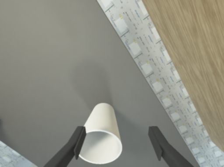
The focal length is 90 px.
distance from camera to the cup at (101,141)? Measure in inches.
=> 9.0 inches
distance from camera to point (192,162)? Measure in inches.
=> 13.8 inches
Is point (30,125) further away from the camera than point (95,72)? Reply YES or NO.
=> YES
